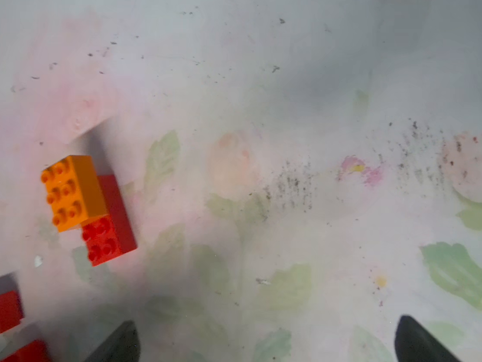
Input: From the camera's own point of view, is the orange brick seen at 69,178 toward its left or right?
Output: left
Input: Do you disagree or agree: the gripper isn't to the left of the orange brick seen at 69,178 in the wrist camera image.
Output: agree
